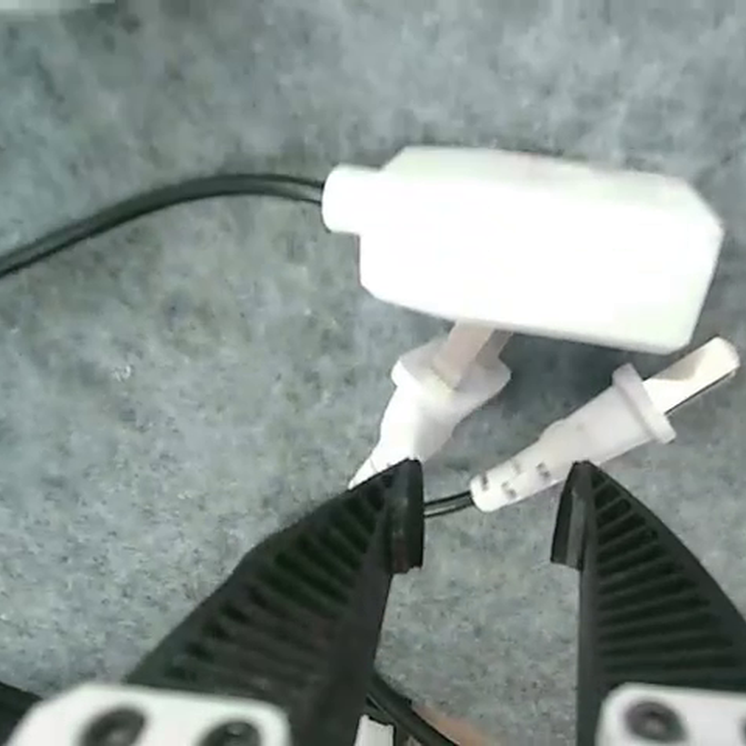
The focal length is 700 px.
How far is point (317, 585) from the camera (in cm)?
9.5
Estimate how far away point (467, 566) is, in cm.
15.9
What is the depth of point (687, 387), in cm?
13.0
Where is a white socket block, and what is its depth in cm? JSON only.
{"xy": [533, 250], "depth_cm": 9.8}
